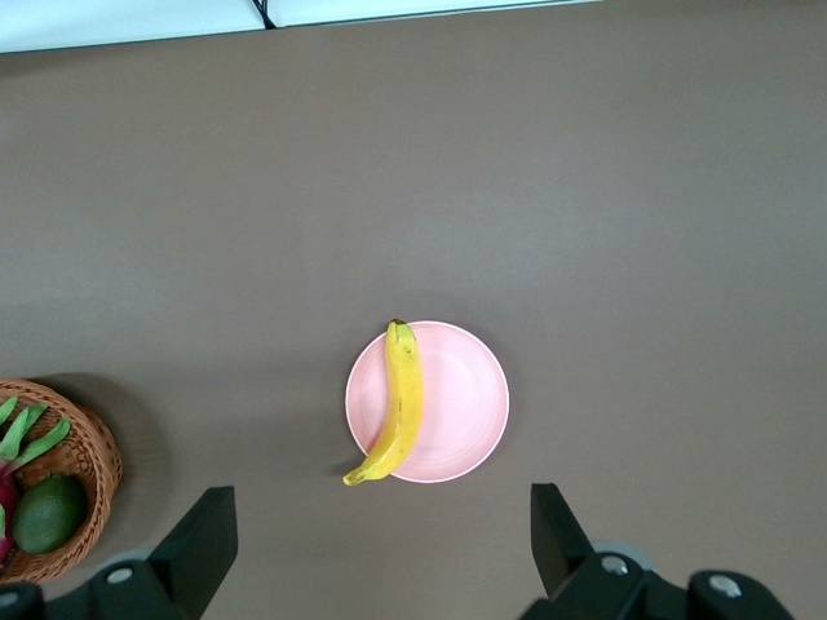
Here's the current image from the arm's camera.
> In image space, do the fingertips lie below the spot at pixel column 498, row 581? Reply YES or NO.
NO.
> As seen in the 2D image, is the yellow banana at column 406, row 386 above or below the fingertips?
Above.
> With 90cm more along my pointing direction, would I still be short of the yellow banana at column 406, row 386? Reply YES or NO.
NO.
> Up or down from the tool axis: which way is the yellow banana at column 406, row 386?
Down.
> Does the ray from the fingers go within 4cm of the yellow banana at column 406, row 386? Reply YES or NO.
NO.
